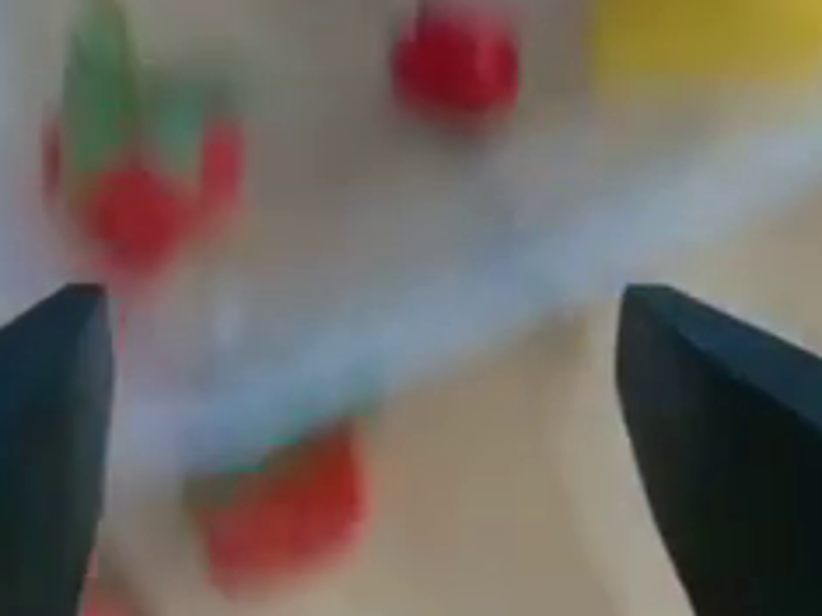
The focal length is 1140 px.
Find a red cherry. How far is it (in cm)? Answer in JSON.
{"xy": [459, 40], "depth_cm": 19.4}
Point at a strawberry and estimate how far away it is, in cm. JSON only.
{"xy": [281, 512], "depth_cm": 17.8}
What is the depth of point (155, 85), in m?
0.180
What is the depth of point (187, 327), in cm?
20.4
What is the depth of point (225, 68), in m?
0.206
